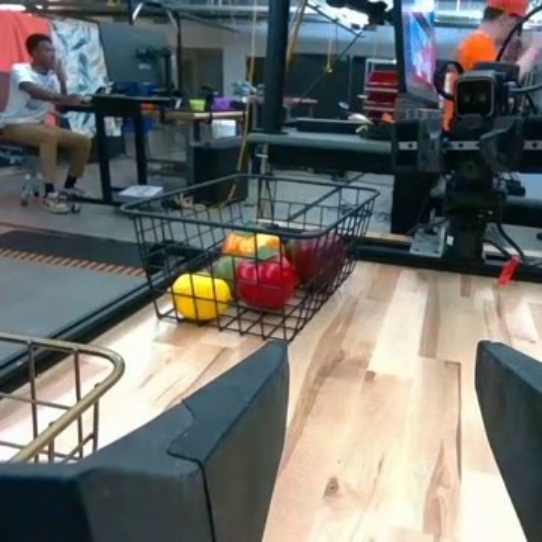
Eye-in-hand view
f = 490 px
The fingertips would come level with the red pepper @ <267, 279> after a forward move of 42 centimeters.
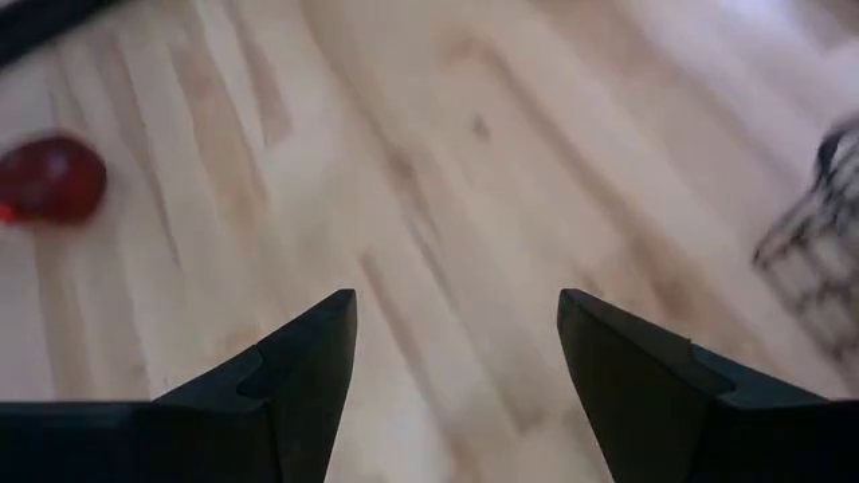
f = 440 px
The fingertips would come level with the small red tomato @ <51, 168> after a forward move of 24 centimeters.
